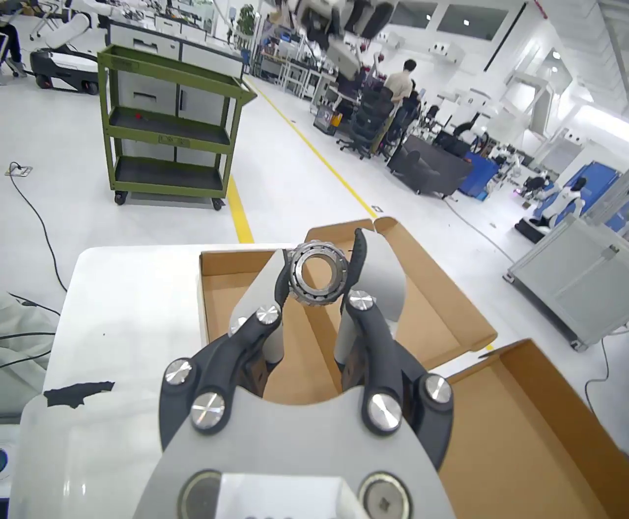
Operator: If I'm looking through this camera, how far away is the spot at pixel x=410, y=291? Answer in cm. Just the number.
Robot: 48.2
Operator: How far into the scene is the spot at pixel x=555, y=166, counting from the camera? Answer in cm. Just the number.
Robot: 447.1
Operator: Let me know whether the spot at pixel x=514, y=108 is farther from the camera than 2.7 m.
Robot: Yes
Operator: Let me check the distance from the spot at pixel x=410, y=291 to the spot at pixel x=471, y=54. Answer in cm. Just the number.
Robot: 766.8
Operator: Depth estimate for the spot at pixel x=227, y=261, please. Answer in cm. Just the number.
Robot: 48.6
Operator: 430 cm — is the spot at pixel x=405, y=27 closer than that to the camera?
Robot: No
